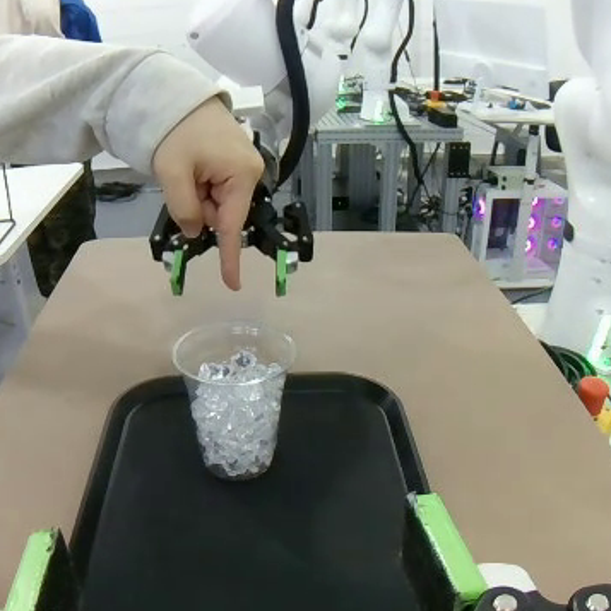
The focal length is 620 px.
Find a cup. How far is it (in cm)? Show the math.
Pixel: (231, 363)
Opposite edges: (234, 322), (234, 480)
Span in the image = 480 − 322 = 158 px
True span ≈ 12.5 cm
Distance = focal length × true span ÷ span in the image = 620 × 12.5 ÷ 158 = 49.1 cm
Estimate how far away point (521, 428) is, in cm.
53.2
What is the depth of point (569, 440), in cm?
51.4
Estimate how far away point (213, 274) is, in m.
0.819
